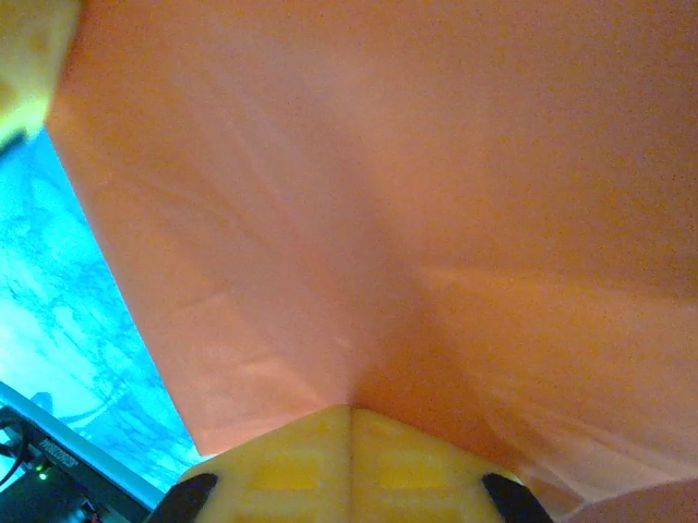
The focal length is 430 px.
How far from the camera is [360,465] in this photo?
66 millimetres

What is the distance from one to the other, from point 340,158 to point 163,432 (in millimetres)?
154

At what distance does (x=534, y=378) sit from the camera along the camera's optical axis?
6.6 centimetres

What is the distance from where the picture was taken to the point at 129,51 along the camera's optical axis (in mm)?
76

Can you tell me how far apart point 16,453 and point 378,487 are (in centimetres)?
39.6

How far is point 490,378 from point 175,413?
12.4 centimetres

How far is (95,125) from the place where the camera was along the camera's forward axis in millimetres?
92

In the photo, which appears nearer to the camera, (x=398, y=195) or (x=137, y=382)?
(x=398, y=195)

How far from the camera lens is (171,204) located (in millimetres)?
92

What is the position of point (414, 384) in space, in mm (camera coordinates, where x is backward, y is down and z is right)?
(-81, 22, 12)

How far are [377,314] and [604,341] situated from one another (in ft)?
0.115

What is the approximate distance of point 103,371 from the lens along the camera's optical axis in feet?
0.568

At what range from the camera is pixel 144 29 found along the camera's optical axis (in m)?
0.072

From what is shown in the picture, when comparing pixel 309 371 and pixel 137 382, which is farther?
pixel 137 382

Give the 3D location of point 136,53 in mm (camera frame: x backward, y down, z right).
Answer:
(-76, -38, -38)

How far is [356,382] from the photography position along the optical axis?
90 mm

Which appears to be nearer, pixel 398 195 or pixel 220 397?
pixel 398 195

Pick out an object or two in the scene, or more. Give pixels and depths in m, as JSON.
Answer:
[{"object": "paper", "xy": [360, 196], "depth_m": 0.066}]
